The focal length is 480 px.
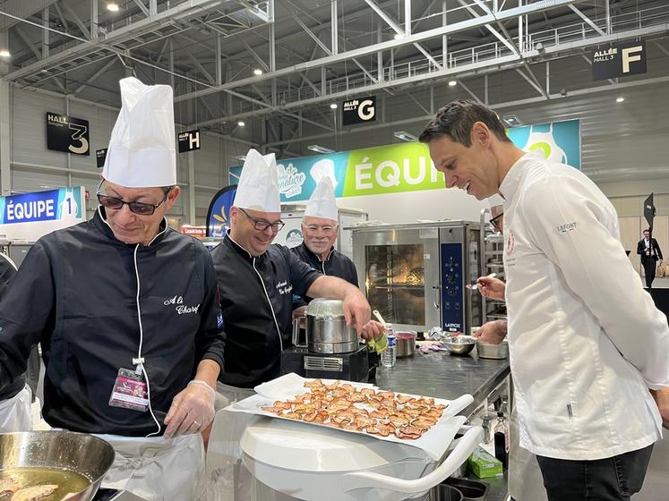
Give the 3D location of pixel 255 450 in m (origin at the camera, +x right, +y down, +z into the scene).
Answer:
(-0.19, 0.48, 1.16)

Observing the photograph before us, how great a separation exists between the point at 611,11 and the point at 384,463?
36.3 feet

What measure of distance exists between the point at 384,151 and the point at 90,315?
5.76m

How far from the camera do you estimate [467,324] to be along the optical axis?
5.13m

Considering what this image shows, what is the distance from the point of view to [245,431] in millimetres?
1243

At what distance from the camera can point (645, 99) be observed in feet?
35.3

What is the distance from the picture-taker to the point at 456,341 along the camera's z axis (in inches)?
98.7

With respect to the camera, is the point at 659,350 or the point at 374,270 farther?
the point at 374,270

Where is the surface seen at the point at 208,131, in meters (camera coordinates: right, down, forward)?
(-3.75, -3.52, 14.39)

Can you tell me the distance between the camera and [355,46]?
34.8ft

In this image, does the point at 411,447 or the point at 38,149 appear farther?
the point at 38,149

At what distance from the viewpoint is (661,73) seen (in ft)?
34.5

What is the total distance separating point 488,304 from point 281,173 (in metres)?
3.86

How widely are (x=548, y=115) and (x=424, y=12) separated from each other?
438 centimetres

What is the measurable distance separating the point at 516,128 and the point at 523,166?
4936 millimetres

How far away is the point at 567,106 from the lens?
1142 centimetres

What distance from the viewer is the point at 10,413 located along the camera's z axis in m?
2.07

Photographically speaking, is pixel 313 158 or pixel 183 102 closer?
pixel 313 158

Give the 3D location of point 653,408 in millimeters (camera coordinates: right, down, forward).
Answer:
(834, 414, 1269)

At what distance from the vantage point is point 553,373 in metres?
1.26

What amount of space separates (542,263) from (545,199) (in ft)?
0.57

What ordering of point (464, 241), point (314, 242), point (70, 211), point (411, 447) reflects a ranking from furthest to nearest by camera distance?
1. point (70, 211)
2. point (464, 241)
3. point (314, 242)
4. point (411, 447)

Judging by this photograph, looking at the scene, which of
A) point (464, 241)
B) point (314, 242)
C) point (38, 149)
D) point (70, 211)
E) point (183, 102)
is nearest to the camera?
point (314, 242)
